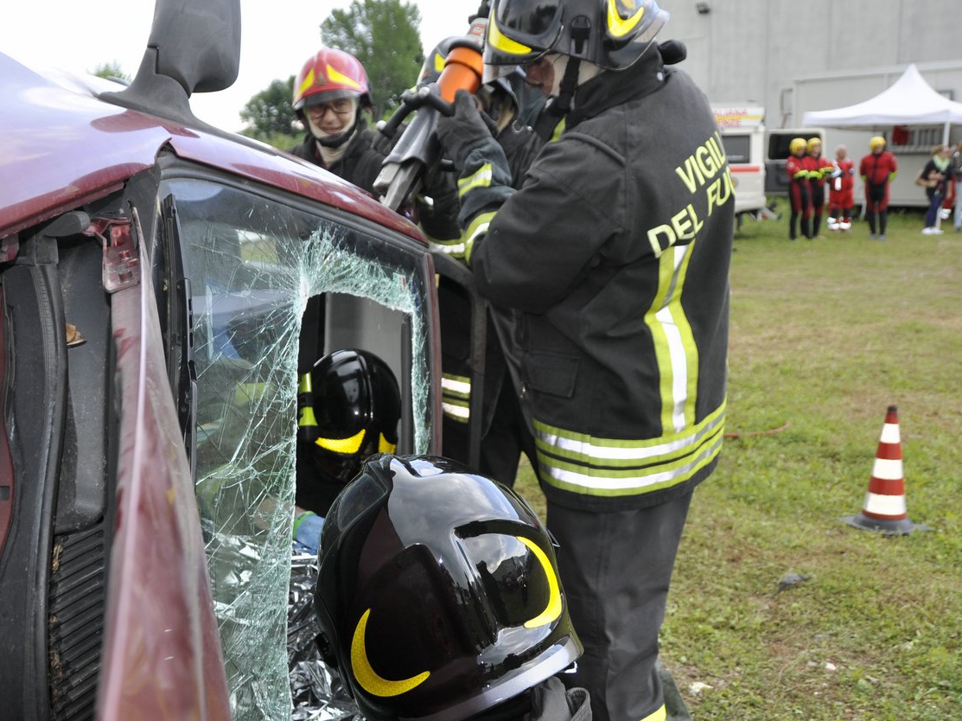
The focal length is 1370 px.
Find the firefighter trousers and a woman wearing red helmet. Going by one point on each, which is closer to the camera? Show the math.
Firefighter trousers: pixel (619, 605), depth ~ 270.3 cm
Woman wearing red helmet: pixel (339, 118), depth ~ 447.1 cm
Depths: 270.3 < 447.1
Answer: firefighter trousers
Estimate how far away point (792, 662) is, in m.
3.279
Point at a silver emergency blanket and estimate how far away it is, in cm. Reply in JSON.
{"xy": [315, 714], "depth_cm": 242.7}
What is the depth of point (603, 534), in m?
2.707
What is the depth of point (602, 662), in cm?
268.8
